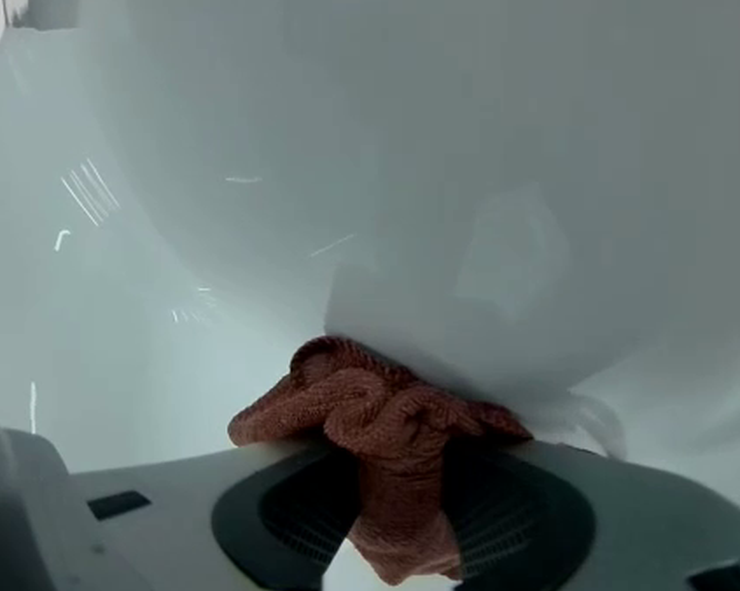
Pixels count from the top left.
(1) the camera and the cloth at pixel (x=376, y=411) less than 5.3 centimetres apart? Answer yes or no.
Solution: No.
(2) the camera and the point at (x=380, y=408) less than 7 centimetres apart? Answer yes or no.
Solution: No.
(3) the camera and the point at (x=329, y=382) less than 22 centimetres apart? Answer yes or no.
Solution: Yes.
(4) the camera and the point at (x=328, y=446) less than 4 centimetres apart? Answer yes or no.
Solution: No.
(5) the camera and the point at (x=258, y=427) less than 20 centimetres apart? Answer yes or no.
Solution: Yes.
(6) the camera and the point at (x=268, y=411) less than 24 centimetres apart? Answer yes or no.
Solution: Yes.
